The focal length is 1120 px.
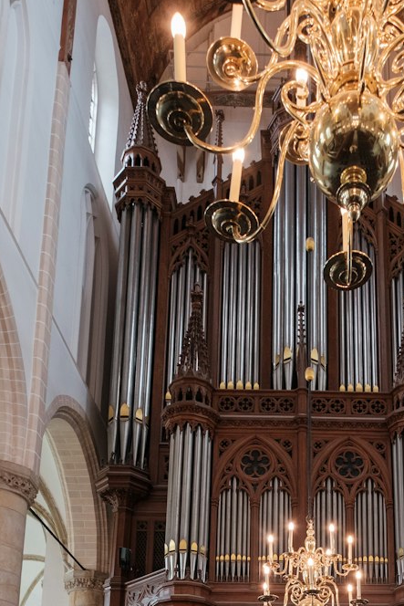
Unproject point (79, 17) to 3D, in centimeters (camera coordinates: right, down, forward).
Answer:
(-201, -472, 1894)

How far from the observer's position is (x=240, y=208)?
817 cm

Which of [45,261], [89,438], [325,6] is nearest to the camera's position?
[325,6]

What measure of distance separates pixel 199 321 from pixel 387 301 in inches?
141

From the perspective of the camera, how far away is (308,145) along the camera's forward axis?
309 inches

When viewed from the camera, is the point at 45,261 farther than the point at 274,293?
No

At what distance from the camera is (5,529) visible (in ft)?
45.6

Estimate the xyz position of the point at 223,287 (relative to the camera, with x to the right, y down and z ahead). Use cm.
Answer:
(40, -28, 2014)

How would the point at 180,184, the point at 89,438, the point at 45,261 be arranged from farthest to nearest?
the point at 180,184 > the point at 89,438 > the point at 45,261

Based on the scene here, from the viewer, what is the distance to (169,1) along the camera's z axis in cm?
2412

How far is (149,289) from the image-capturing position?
1998 cm

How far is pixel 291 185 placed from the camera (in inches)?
832

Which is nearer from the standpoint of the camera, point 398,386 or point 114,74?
point 398,386

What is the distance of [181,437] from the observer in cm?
1742

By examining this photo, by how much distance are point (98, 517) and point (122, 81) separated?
28.8 feet

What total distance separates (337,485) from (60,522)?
6858 millimetres

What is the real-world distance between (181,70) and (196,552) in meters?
10.8

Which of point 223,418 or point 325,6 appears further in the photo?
point 223,418

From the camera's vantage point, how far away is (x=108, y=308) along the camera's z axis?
21.0 m

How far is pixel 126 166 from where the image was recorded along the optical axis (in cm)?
2057

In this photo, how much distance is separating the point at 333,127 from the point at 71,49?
1155cm

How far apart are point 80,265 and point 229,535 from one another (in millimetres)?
5242

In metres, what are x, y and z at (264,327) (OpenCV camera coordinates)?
(1.10, 0.42, 19.59)
